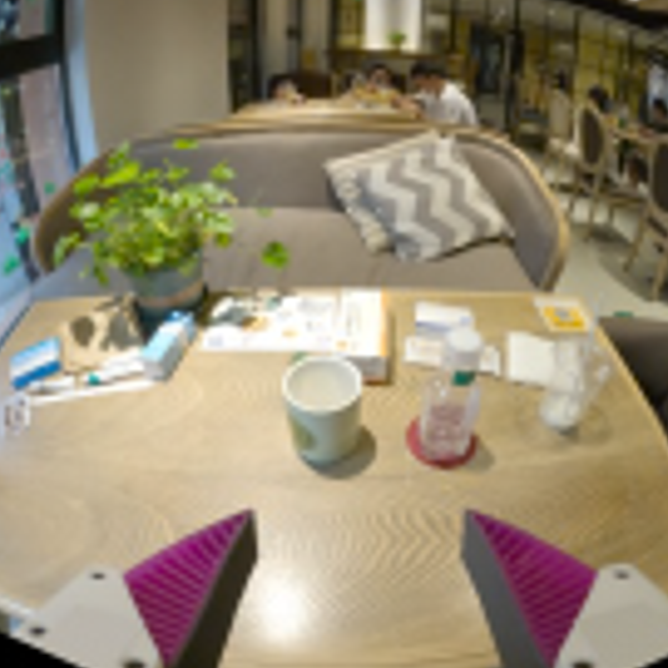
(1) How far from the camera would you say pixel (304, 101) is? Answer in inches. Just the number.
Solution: 115.4
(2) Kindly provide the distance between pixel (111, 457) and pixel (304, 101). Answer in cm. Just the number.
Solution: 310.2
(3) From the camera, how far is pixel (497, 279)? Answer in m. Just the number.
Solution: 1.212
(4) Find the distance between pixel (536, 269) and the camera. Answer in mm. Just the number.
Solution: 1228
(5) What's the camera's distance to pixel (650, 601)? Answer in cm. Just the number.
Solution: 6.8
